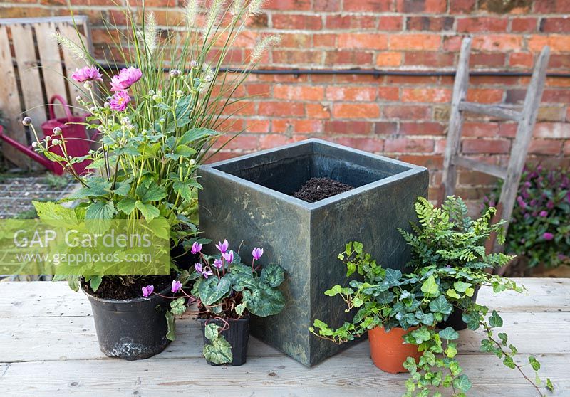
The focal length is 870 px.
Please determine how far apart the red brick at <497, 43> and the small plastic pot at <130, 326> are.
About 2.10 meters.
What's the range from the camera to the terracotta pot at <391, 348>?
1.94 meters.
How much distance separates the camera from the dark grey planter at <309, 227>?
1.87 meters, roughly.
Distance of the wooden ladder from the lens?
The depth is 3.26 meters.
